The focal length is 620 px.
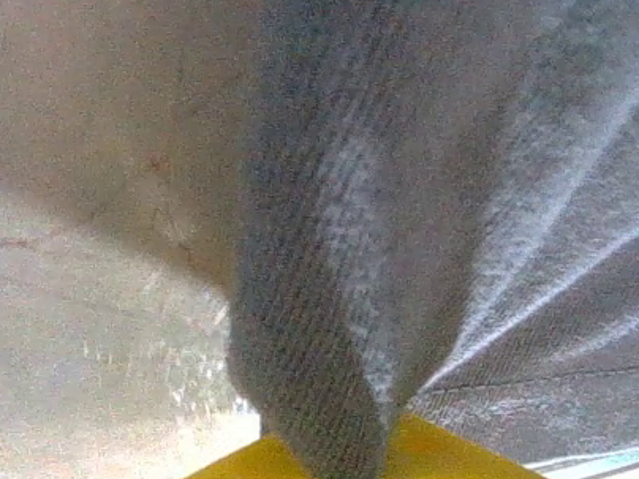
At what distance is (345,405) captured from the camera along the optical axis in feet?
0.249

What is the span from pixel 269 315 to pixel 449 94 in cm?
3.0

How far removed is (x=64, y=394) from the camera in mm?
81

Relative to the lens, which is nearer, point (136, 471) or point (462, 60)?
point (462, 60)

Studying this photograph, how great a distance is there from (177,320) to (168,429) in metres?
0.030

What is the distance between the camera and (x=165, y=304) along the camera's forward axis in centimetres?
7.3

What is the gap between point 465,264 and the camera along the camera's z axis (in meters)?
0.078

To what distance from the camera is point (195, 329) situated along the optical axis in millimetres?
79

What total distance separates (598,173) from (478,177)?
0.078ft

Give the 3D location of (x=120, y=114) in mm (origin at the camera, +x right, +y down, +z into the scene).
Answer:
(-16, -10, 50)

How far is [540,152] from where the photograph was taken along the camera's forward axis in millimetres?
70

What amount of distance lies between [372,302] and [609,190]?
4.0 centimetres

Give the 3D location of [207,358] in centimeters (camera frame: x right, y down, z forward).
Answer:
(-1.5, 1.6, 8.5)

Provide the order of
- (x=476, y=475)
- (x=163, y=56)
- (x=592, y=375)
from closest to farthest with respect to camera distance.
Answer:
(x=163, y=56), (x=476, y=475), (x=592, y=375)

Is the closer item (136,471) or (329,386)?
(329,386)

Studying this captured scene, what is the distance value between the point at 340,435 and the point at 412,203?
3.0 cm

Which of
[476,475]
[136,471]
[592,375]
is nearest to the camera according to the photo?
[476,475]

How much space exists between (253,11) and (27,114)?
19 mm

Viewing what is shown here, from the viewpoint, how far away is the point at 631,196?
8.7 centimetres

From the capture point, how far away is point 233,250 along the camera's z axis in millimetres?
69

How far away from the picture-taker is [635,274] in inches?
4.36

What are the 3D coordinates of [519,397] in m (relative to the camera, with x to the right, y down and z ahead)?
(0.041, 0.032, 0.126)
